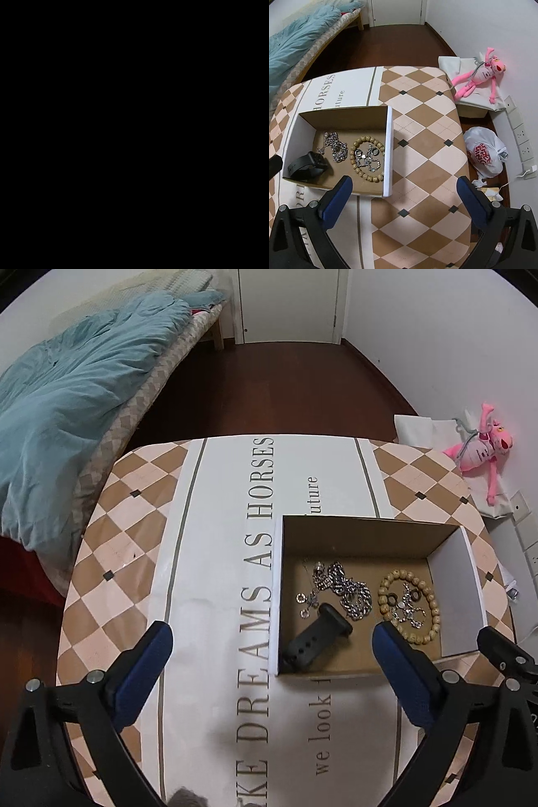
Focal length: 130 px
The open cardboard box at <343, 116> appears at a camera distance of 19.3 cm.
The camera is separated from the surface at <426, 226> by 16.6 cm.
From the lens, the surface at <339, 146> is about 21.9 cm away.
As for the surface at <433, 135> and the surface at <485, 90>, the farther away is the surface at <485, 90>.
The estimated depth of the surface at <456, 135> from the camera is 23.4 cm.
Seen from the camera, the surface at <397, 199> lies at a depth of 18.6 cm.
